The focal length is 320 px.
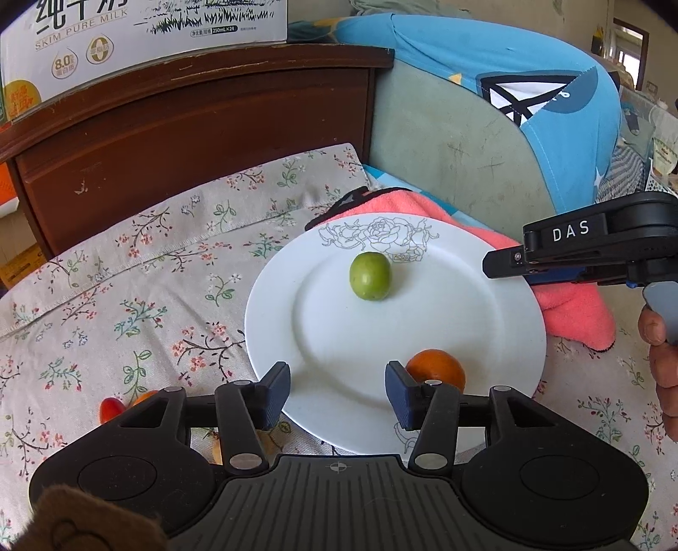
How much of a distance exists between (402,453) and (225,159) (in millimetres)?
322

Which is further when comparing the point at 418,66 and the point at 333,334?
the point at 418,66

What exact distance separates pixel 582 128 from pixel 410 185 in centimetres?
23.4

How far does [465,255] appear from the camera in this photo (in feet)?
0.780

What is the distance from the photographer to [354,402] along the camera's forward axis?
16.3 cm

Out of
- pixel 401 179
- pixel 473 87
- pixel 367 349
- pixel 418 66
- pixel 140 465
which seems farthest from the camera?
pixel 401 179

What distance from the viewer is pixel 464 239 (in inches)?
9.74

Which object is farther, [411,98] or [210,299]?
[411,98]

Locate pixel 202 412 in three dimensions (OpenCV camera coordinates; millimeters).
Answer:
(-45, 39, 91)

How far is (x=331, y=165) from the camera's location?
0.370 meters

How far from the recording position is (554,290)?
0.674 feet

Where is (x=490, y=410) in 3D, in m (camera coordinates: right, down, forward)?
(0.048, 0.038, 0.089)

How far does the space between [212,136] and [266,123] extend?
0.064 metres

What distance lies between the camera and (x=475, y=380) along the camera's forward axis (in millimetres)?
169

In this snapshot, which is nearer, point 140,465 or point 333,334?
point 140,465

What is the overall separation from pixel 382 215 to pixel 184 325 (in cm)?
18.5

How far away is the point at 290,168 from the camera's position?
1.108ft

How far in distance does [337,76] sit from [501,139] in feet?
0.680

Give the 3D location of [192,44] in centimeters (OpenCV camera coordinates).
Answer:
(-15.9, -26.8, 23.4)

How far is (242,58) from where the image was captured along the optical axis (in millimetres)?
234

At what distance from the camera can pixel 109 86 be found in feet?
0.565

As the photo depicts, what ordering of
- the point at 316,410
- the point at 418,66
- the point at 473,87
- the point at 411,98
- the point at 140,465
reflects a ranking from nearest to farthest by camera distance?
the point at 140,465
the point at 316,410
the point at 473,87
the point at 418,66
the point at 411,98

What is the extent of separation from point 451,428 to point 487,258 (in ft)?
0.511
